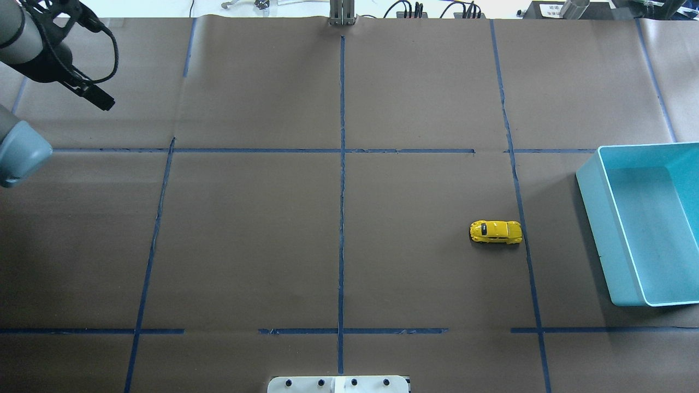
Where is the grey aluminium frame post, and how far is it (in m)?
(342, 12), 0.991 m
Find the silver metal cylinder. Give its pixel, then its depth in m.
(570, 9), 1.076 m
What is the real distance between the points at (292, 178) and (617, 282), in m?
0.706
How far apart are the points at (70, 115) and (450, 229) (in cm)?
94.4
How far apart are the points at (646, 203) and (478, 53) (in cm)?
53.0
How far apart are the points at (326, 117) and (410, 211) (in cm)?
30.7
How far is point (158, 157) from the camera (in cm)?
89.1
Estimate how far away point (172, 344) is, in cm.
74.2
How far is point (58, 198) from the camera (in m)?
0.852
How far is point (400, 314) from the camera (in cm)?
76.8
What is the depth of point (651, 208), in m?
0.849
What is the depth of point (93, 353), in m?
0.735
